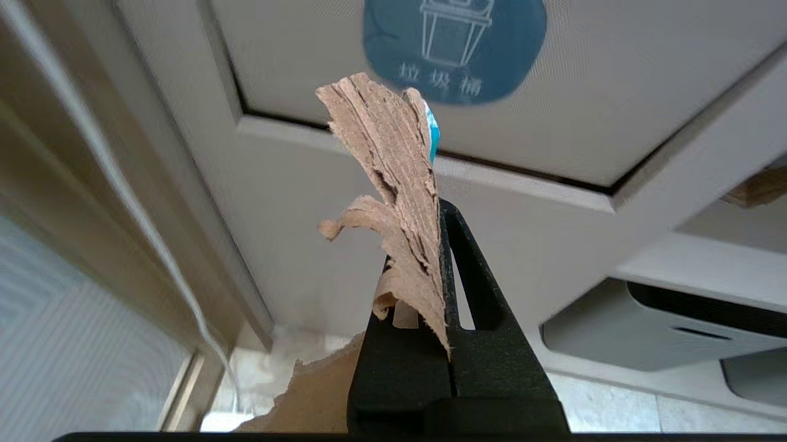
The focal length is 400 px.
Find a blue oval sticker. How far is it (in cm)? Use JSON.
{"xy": [452, 48], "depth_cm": 22.2}
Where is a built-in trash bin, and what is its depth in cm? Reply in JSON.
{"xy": [635, 326], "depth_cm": 59.3}
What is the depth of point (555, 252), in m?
0.386
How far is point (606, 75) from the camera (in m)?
0.220
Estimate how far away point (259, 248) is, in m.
0.489
